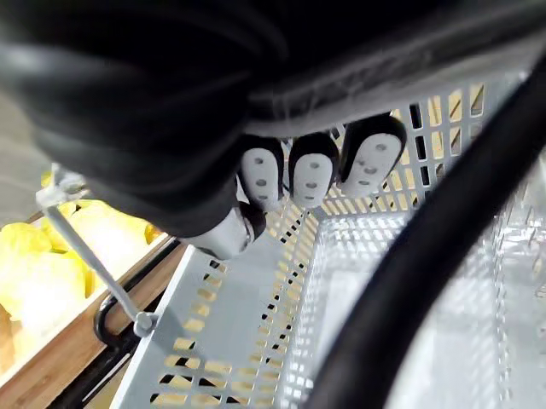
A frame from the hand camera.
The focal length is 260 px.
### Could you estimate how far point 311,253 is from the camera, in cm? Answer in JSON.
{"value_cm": 35.0}

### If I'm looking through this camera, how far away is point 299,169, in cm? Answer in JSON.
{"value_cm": 9.4}

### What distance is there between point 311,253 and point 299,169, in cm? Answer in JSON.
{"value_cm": 27.0}

